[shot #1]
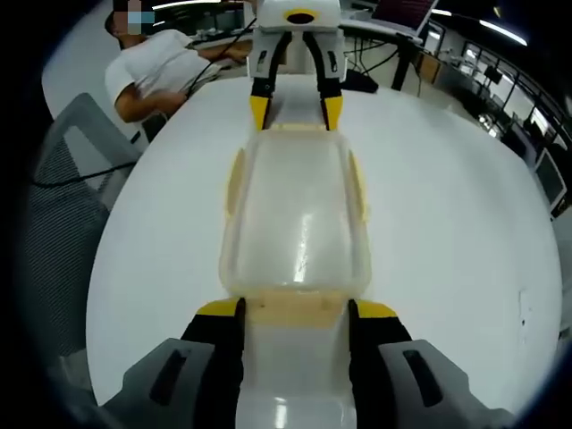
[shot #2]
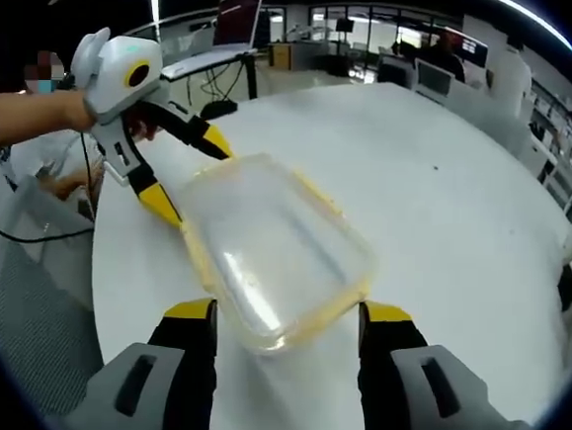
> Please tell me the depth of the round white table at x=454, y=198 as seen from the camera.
Approximately 26.4 centimeters
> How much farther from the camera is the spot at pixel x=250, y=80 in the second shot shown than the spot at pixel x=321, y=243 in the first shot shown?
55.2 centimeters
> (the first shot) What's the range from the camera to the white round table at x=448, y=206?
Approximately 16.2 centimeters
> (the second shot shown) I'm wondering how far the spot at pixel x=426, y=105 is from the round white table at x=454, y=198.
Approximately 58.0 centimeters
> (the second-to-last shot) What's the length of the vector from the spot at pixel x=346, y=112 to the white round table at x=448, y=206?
Approximately 18.9 centimeters
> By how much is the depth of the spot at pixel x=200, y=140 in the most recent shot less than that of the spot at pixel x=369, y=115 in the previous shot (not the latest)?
4.2 centimeters
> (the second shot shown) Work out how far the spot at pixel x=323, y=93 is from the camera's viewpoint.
Approximately 57.9 centimeters
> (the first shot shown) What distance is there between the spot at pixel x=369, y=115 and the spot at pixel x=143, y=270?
Approximately 34.0 centimeters
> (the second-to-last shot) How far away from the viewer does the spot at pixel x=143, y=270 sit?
Approximately 12.9 centimeters
